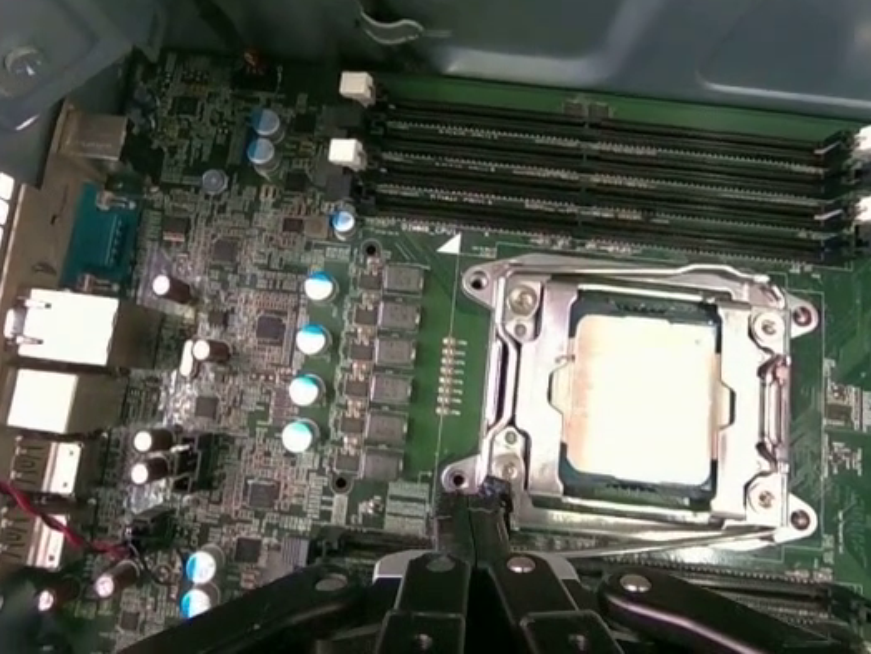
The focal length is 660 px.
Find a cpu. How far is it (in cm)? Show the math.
Position in the image: (639, 396)
Endpoints: (551, 391), (716, 406)
Apparent size = √((716 − 551)² + (406 − 391)²) = 166 px
Real size ≈ 4.5 cm
Depth = focal length × real size / apparent size = 660 × 4.5 / 166 = 17.9 cm
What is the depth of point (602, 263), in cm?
19.4
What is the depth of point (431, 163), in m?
0.199
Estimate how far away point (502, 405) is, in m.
0.184
